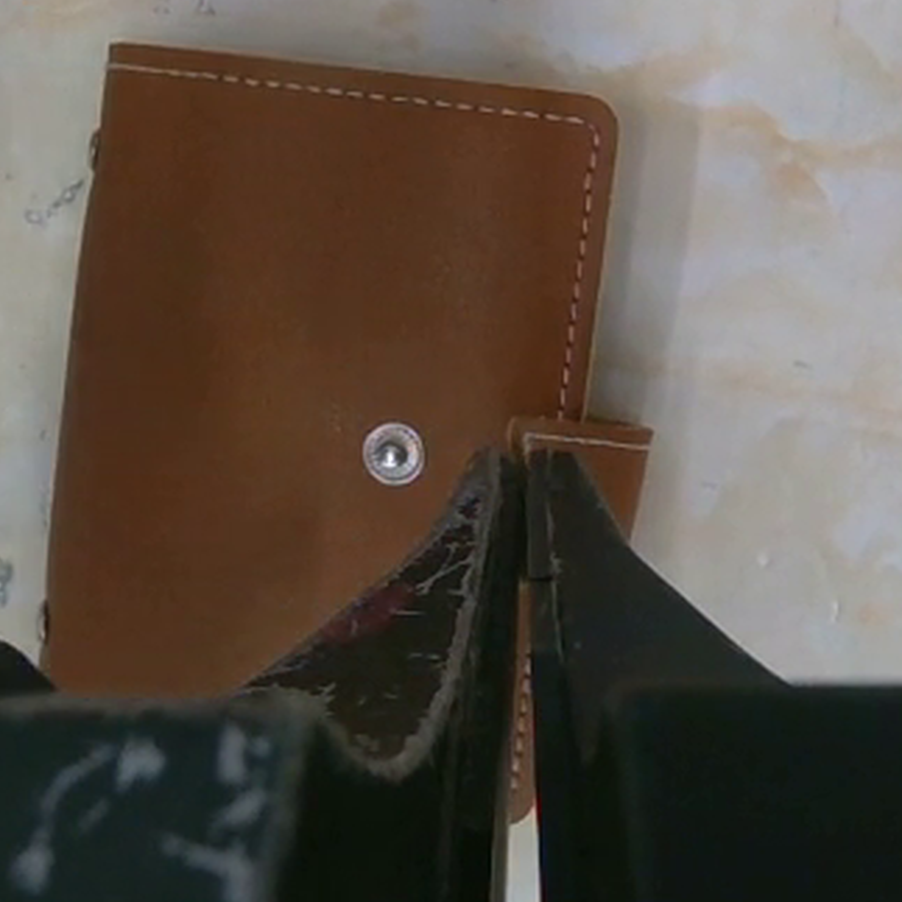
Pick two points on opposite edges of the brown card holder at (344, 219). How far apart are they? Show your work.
Real span ~ 7.7 cm
Edges: (67, 363), (578, 422)
Apparent span = sqrt((578 - 67)**2 + (422 - 363)**2) = 514 px
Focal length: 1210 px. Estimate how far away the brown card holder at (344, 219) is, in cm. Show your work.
Depth = focal length * real span / apparent span = 1210 * 7.7 / 514 = 18.1 cm
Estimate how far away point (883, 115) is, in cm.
17.5
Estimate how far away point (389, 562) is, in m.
0.173
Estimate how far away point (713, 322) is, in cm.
18.0
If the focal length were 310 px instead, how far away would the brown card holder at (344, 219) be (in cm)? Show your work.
Depth = focal length * real span / apparent span = 310 * 7.7 / 514 = 4.6 cm
